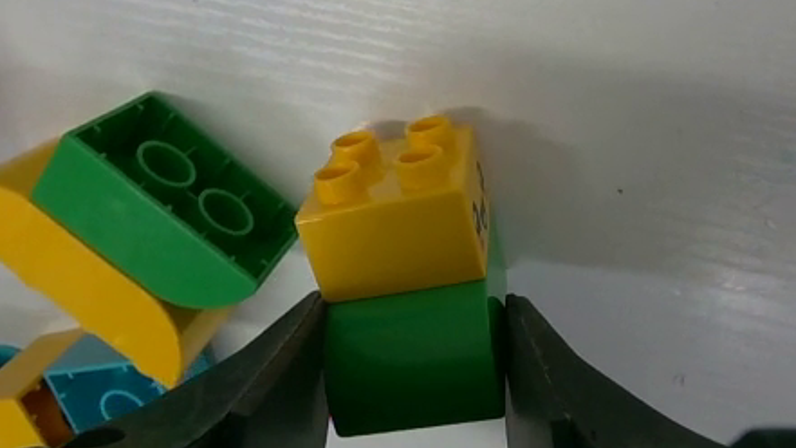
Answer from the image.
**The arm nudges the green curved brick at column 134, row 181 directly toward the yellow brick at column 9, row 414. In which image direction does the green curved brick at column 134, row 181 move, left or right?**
Left.

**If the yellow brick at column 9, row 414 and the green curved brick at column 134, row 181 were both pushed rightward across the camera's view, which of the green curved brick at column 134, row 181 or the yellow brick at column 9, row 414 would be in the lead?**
The green curved brick.

